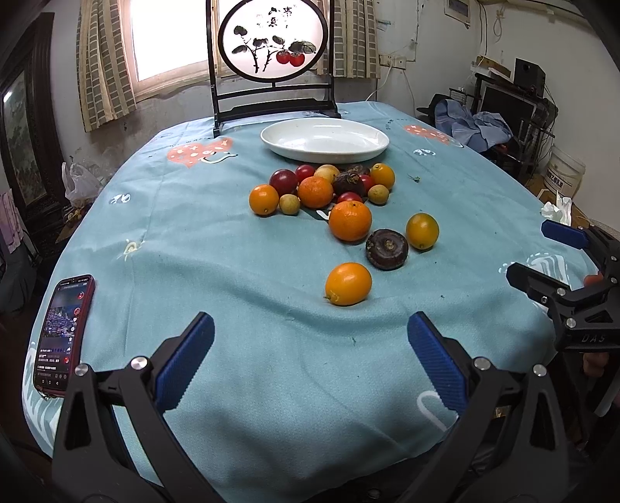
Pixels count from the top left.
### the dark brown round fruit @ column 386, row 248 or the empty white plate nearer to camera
the dark brown round fruit

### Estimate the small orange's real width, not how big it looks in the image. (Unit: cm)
about 3.8 cm

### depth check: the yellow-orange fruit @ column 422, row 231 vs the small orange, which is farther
the yellow-orange fruit

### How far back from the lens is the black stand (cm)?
about 47.7 cm

